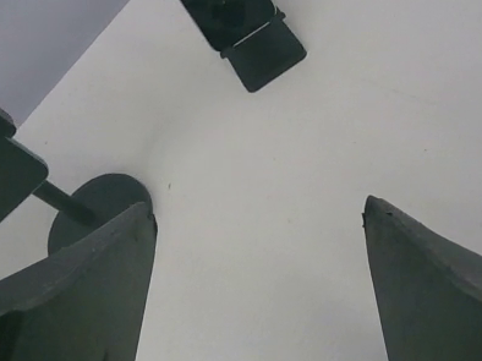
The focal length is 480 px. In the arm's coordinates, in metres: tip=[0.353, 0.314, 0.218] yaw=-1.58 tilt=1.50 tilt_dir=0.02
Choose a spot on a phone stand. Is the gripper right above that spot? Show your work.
Phone stand: at (272, 50)
Spot straight below the gripper: (398, 350)
Error right in the image ~ -0.074 m
Error up in the image ~ 0.284 m
Image right, in the arm's axes = (cos(yaw), sin(yaw)) = (cos(-1.58), sin(-1.58)) = (-0.009, -1.000)
Image up, in the arm's axes = (-sin(yaw), cos(yaw)) = (1.000, -0.009)
Move = error right * image right + error up * image up = -0.074 * (-0.009, -1.000) + 0.284 * (1.000, -0.009) = (0.285, 0.071) m
New position = tip + move = (0.353, 0.314) + (0.285, 0.071) = (0.638, 0.385) m
Length of the move = sqrt(0.285**2 + 0.071**2) = 0.294 m
Lined up (within 0.02 m)? 0.294 >= 0.02, so no
